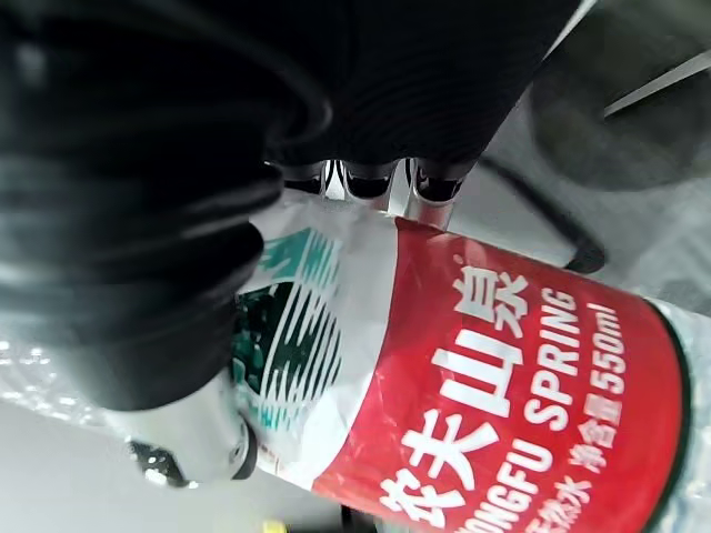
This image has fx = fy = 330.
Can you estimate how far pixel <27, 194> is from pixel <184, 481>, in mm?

roughly 67 mm

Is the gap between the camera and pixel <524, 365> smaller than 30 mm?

no

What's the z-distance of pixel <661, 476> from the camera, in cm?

roughly 7.3 cm

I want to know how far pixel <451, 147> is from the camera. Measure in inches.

roughly 2.8 in

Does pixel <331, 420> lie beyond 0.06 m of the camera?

yes

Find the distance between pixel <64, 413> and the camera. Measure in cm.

roughly 8.6 cm

